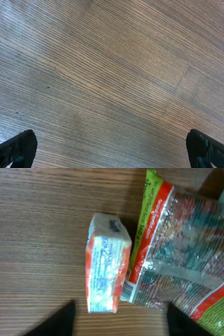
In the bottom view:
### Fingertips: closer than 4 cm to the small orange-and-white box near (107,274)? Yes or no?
Yes.

